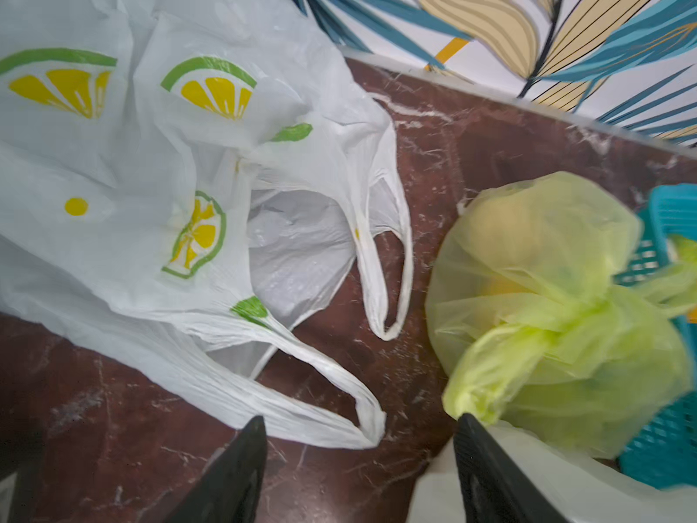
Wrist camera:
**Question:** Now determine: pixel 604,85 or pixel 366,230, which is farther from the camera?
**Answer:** Pixel 604,85

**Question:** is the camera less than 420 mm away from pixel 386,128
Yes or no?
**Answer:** Yes

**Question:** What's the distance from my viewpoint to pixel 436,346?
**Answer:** 276 mm

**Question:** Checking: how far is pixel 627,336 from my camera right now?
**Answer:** 194 mm

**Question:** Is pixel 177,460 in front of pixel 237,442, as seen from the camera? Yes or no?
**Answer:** No

